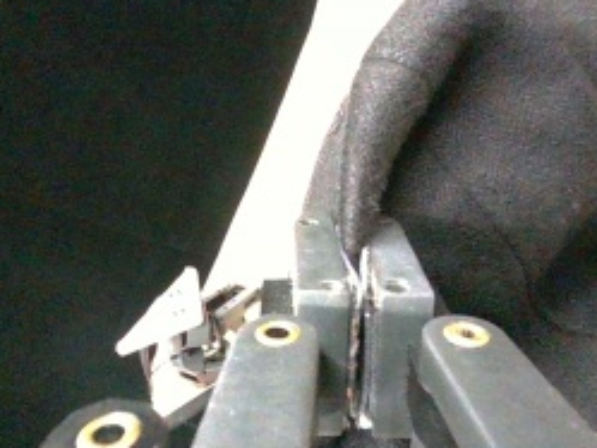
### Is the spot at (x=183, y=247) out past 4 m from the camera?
No.

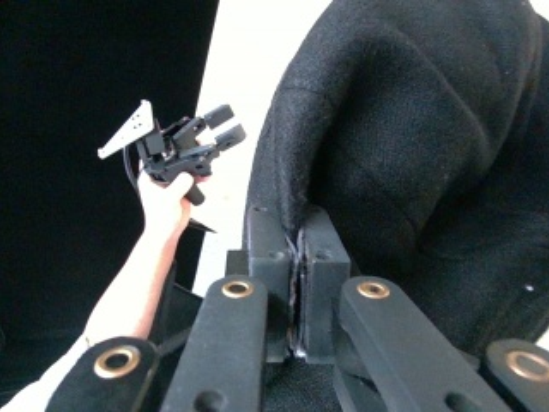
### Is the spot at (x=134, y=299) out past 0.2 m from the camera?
Yes.

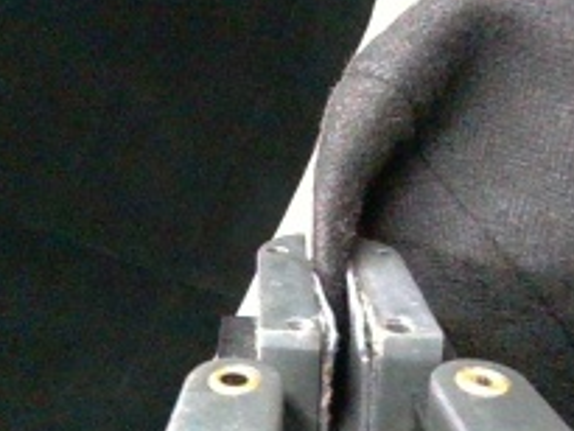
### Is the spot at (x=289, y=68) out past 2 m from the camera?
No.

